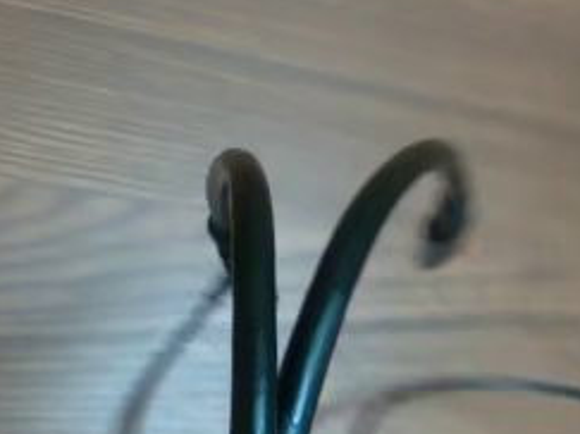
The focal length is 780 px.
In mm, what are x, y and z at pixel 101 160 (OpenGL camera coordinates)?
(-93, 27, -383)

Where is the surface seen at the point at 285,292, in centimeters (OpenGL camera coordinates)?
(-0.3, -3.9, -39.5)

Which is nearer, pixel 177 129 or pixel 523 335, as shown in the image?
pixel 177 129

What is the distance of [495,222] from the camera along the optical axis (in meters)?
0.449

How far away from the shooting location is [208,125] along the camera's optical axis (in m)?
0.406

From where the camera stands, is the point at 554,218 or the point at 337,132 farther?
the point at 554,218

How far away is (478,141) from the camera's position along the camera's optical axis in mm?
460

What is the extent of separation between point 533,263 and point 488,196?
0.047 metres

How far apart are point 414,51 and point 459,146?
2.41 inches

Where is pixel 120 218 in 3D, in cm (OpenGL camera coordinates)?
(-8.3, -0.1, -37.8)

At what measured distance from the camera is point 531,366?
433mm

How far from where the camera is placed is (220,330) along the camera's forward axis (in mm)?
380

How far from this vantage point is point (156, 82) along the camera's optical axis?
1.322 feet

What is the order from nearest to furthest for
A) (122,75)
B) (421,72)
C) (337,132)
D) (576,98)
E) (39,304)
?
(39,304) → (122,75) → (337,132) → (421,72) → (576,98)

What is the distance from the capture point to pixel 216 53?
0.419 m

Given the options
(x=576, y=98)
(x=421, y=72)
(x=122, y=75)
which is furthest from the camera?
(x=576, y=98)

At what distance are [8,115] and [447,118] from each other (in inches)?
9.48

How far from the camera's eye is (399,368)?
0.406 meters

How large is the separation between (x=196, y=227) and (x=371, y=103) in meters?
0.126

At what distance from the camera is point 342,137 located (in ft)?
1.414

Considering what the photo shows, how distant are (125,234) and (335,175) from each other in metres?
0.118

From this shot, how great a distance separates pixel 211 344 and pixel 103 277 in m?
0.061

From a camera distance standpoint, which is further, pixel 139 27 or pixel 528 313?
pixel 528 313
